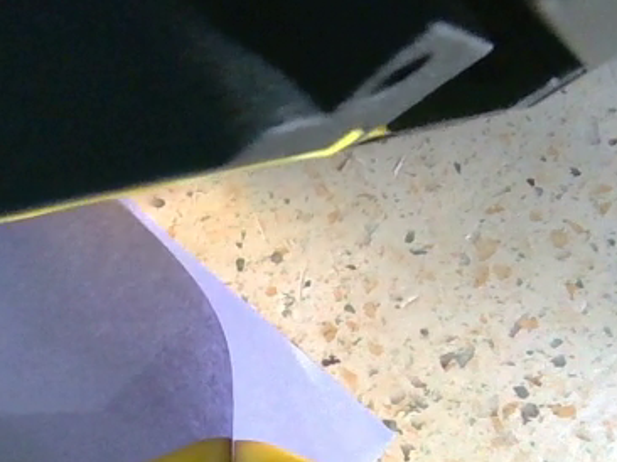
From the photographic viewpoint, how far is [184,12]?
1.76 inches

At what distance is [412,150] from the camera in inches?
4.87

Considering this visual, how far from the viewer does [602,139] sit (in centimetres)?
12.9

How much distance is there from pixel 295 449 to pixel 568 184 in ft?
0.224

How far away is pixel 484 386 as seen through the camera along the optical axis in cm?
11.6

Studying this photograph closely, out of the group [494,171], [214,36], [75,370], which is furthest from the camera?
[494,171]

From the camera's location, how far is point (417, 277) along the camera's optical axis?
11.8cm

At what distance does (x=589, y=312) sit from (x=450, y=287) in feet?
0.080

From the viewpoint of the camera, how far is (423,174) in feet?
0.403

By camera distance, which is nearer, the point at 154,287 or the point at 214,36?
the point at 214,36

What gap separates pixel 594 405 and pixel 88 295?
0.288 ft

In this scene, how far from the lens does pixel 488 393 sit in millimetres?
115

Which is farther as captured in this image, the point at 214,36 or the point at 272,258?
the point at 272,258

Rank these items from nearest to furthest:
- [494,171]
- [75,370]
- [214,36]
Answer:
[214,36], [75,370], [494,171]

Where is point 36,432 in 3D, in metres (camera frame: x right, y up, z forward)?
(-0.044, -0.033, 0.102)

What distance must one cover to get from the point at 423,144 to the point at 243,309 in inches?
1.77

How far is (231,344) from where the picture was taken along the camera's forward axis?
111 millimetres

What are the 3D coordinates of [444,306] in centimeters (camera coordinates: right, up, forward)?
(2.3, -1.3, 11.8)

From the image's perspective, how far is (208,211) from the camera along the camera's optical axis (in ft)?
0.381

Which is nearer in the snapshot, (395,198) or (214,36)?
(214,36)

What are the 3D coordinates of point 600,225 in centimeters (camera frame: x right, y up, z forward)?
(5.2, 0.1, 12.5)

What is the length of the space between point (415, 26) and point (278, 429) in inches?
3.17
